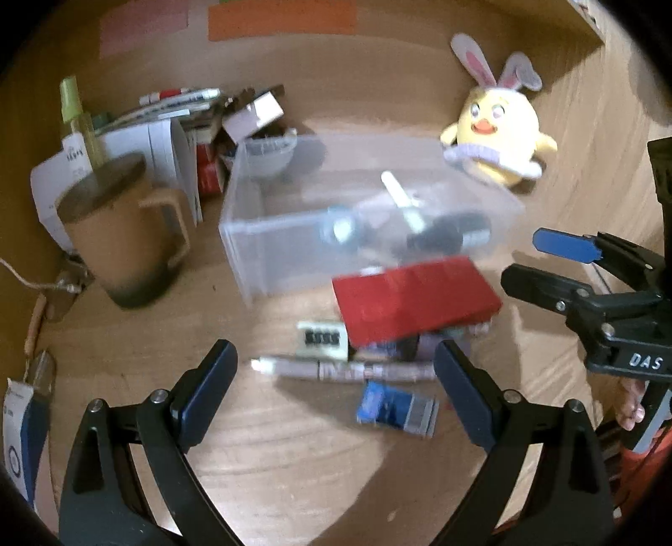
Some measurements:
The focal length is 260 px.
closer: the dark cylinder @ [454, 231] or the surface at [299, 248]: surface at [299, 248]
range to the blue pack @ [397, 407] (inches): 5.5
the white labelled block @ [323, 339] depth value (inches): 6.4
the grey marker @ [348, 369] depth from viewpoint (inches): 6.1
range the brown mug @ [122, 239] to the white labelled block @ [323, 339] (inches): 6.4
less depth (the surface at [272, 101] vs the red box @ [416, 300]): red box @ [416, 300]
